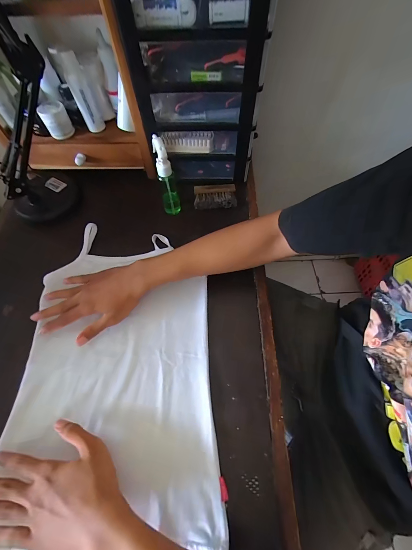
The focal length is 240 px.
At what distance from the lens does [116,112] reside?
19.33 inches

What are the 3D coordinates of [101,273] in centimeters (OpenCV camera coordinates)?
(-18.8, -0.3, 42.3)

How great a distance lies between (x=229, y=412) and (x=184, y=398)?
0.237ft

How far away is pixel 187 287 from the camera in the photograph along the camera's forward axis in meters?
0.437

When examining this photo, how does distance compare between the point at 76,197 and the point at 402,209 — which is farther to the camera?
the point at 76,197

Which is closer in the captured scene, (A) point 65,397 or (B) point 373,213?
(B) point 373,213

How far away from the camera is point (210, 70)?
0.382m

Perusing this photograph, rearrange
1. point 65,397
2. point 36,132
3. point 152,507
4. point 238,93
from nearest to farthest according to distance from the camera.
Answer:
point 152,507
point 65,397
point 238,93
point 36,132

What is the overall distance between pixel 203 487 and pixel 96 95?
2.288 feet

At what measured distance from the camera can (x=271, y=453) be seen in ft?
1.106

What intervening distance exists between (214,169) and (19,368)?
576mm

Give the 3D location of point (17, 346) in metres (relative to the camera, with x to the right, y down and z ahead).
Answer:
(-0.362, 0.138, 0.453)

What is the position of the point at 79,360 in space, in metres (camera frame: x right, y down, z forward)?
(-0.211, 0.143, 0.392)

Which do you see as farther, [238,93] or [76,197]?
[76,197]

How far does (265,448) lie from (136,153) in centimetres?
60.8

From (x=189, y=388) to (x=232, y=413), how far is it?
0.075m

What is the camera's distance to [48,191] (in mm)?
536

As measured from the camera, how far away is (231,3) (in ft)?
1.045

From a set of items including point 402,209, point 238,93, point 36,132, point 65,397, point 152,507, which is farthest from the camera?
point 36,132

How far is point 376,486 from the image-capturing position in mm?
367

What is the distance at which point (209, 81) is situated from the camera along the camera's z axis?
1.294 ft

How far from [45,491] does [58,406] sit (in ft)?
0.345

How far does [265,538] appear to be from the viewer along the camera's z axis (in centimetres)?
29.8
